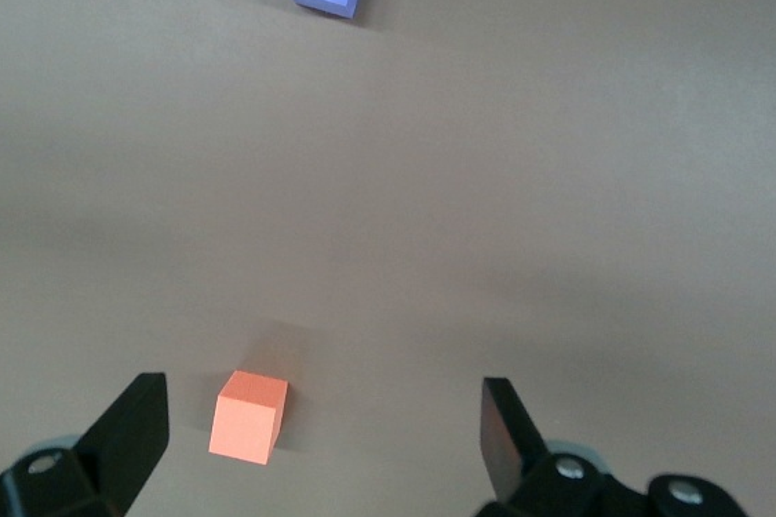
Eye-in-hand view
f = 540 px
With the wrist camera held in place, toward which side should the orange block near (248, 411) be moved to centre it horizontally in the image? -> right
With the gripper camera view in mind, would the orange block near (248, 411) be narrower than 3.8 cm? -> No
